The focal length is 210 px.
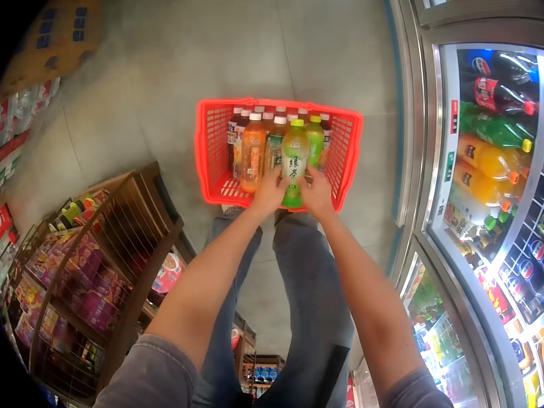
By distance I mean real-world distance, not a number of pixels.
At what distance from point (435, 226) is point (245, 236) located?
64.8 cm

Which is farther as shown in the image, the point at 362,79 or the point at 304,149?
the point at 362,79

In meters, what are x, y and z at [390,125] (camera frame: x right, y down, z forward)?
(0.407, -0.276, 0.613)

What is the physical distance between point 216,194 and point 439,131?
66.4 centimetres

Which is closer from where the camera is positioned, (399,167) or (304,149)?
(304,149)

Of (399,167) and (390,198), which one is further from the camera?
(390,198)

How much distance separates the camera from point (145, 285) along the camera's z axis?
58.2cm

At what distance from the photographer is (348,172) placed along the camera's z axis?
0.505 metres

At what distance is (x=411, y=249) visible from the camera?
674 mm

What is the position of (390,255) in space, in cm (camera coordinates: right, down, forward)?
(60.2, 26.9, 93.3)

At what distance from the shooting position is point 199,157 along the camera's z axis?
51.9 cm

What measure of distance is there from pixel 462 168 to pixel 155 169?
1076 millimetres

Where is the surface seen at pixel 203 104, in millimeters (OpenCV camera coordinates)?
(-173, -240, 453)

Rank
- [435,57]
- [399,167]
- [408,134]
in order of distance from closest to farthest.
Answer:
1. [435,57]
2. [408,134]
3. [399,167]

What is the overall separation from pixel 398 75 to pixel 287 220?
24.29 inches

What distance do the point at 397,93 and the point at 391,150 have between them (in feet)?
0.704

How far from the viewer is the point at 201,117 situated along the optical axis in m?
0.465

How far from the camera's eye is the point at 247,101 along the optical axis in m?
0.437

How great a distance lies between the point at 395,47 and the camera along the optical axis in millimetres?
430

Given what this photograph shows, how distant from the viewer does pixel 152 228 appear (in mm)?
701

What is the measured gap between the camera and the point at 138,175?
2.153 feet

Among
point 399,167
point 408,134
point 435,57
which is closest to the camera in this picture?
point 435,57

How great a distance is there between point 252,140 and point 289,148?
10.6cm
